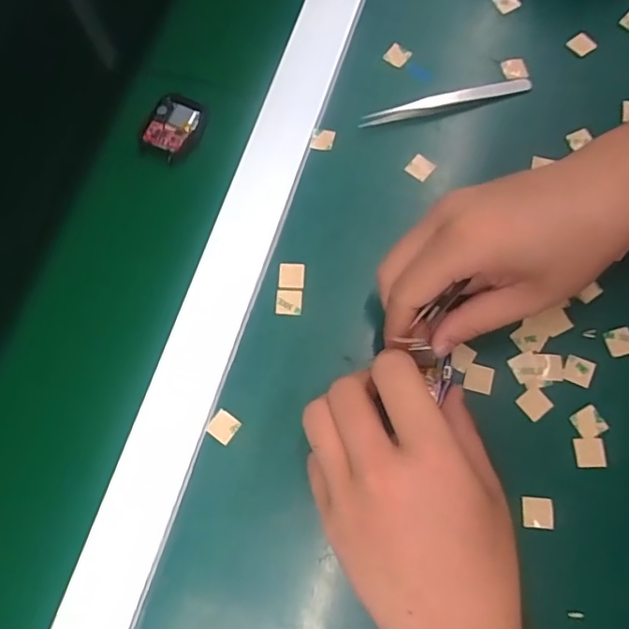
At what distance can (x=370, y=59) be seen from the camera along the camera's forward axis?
38.8 cm

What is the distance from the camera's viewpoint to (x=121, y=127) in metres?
1.001

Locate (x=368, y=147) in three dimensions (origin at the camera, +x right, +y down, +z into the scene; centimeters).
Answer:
(3.6, -11.2, 36.8)

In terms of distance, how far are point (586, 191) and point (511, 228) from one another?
4.3cm

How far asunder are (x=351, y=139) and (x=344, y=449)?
0.704ft

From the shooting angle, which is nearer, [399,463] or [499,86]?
[399,463]

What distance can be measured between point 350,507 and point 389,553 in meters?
0.025

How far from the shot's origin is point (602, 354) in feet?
1.046

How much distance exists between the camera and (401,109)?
364 mm

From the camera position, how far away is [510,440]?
308mm

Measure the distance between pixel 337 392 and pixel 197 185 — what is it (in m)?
0.945

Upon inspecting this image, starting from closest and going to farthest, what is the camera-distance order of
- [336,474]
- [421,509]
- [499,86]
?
[421,509], [336,474], [499,86]

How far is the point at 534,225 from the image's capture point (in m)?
0.251

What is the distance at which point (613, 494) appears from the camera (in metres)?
0.296

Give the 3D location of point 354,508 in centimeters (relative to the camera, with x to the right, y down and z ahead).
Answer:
(1.8, 8.5, 24.1)

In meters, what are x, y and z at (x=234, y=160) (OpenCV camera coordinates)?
(-0.172, -0.330, 1.174)

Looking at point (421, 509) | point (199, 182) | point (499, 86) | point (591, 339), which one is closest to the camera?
point (421, 509)

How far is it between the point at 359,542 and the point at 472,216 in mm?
156

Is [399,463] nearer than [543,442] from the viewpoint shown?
Yes

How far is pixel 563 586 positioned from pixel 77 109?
998 mm

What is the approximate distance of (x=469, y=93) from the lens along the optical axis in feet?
1.203

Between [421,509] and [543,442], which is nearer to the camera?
[421,509]

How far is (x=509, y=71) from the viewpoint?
0.378 m
